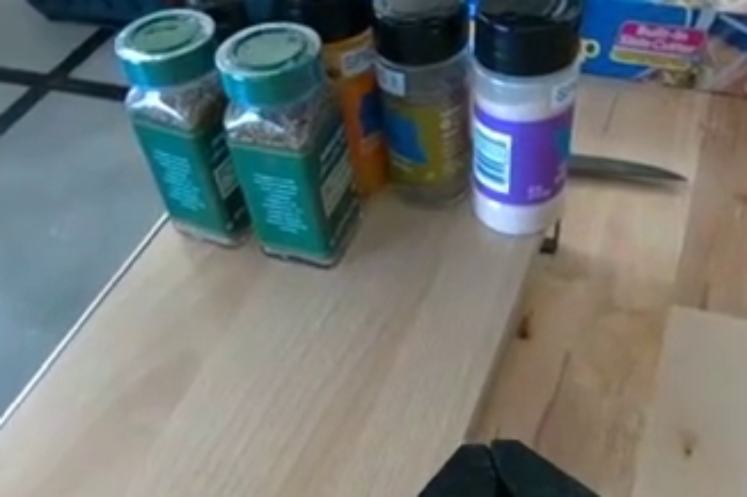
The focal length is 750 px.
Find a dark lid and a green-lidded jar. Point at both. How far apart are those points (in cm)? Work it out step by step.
Dark lid: pixel (528, 19), depth ≈ 29.6 cm
Green-lidded jar: pixel (175, 101), depth ≈ 32.1 cm
Offset across the image ≈ 15.1 cm
Depth offset = 32.1 − 29.6 = 2.5 cm
Straight-line distance = √(offset across the image² + depth offset²) = √(15.1² + 2.5²) = 15.3 cm
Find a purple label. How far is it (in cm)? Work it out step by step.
Location: (523, 147)
Opposite edges: (476, 153), (570, 156)
Size in pixels = √((570 − 476)² + (156 − 153)²) = 94 px
Actual size ≈ 4.4 cm
Distance = focal length × actual size / size in pixels = 750 × 4.4 / 94 = 35.1 cm
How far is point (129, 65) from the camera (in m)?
0.310
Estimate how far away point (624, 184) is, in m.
0.460
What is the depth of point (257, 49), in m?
0.302
